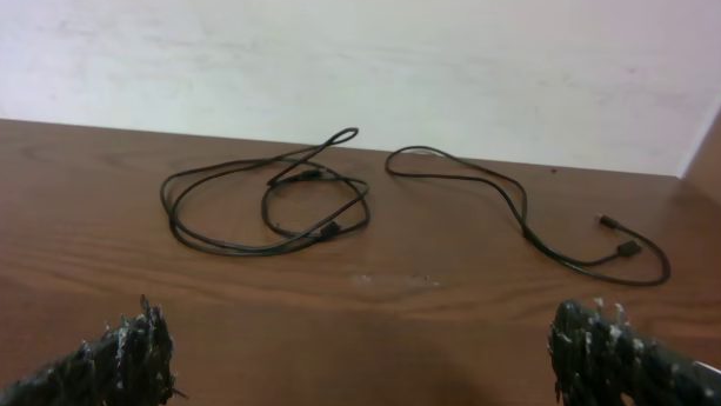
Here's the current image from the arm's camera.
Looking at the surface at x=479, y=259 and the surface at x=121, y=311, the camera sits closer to the surface at x=121, y=311.
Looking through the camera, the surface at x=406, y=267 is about 36.0 centimetres away.
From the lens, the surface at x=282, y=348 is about 27.4 centimetres away.
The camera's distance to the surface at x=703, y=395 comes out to 5.7 centimetres.
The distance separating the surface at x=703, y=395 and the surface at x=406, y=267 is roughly 30.5 centimetres.
